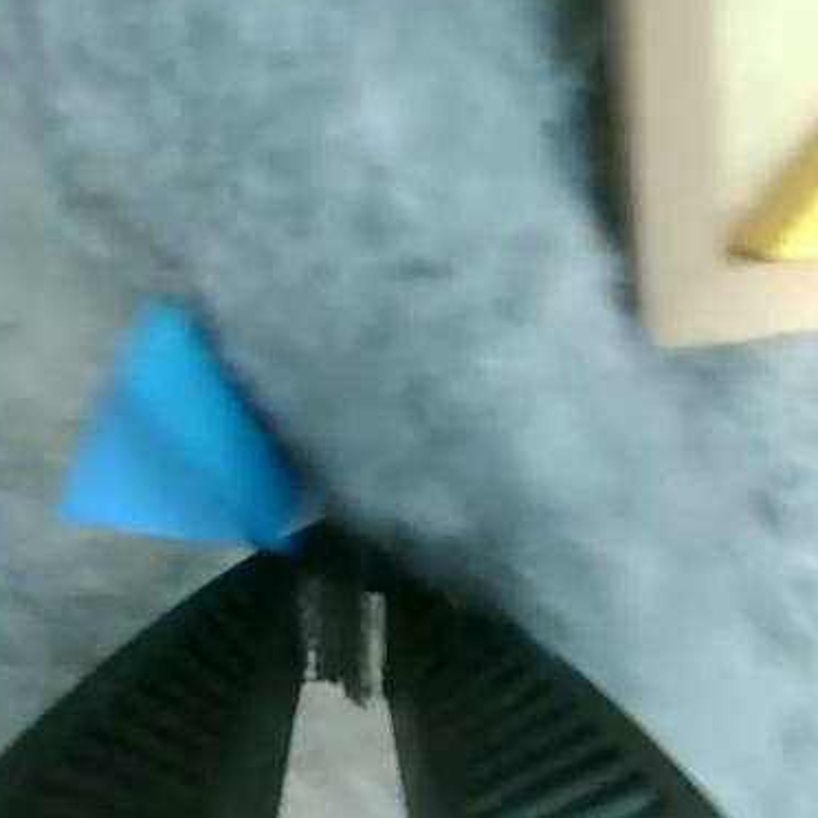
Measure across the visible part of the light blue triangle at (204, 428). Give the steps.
Real size ~ 2.5 cm
Edges: (186, 539), (217, 352)
Size in the image = sqrt((217 - 186)**2 + (539 - 352)**2) = 190 px
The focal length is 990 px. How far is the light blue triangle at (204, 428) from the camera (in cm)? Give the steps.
Depth = focal length * real size / size in the image = 990 * 2.5 / 190 = 13.0 cm
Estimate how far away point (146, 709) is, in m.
0.091
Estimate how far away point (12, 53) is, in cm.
11.4
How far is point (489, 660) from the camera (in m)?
0.104
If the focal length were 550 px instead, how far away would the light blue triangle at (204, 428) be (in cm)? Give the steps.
Depth = focal length * real size / size in the image = 550 * 2.5 / 190 = 7.2 cm
